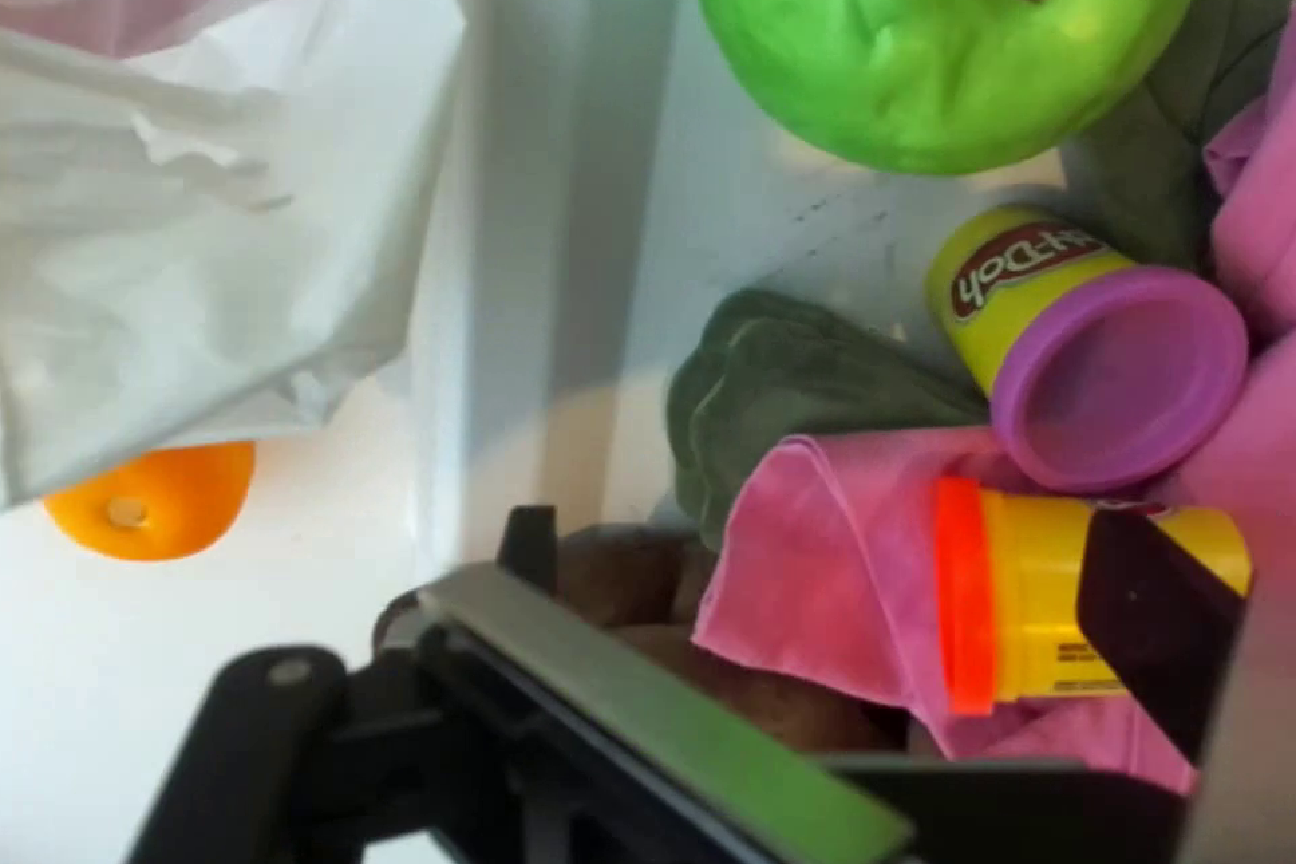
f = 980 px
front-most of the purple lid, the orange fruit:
the purple lid
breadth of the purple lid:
5.0cm
